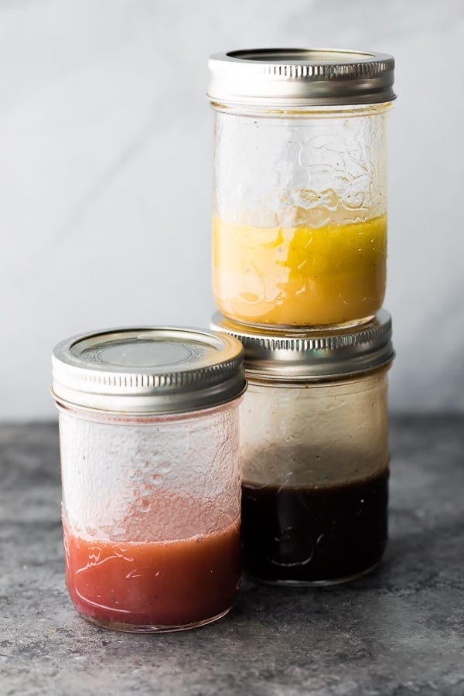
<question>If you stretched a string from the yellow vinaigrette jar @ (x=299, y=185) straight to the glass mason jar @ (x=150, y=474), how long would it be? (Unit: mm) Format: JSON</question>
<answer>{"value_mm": 125}</answer>
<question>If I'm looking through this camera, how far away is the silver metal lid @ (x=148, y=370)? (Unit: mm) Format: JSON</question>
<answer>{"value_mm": 620}</answer>
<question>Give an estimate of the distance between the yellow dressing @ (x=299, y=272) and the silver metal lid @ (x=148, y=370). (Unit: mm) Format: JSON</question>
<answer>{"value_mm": 76}</answer>
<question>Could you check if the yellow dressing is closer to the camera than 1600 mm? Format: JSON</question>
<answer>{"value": true}</answer>
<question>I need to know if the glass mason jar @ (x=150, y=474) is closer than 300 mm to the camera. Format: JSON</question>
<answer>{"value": false}</answer>
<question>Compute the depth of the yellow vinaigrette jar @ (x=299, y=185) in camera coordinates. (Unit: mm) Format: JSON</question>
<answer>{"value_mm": 656}</answer>
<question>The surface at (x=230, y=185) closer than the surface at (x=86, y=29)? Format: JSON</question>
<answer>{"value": true}</answer>
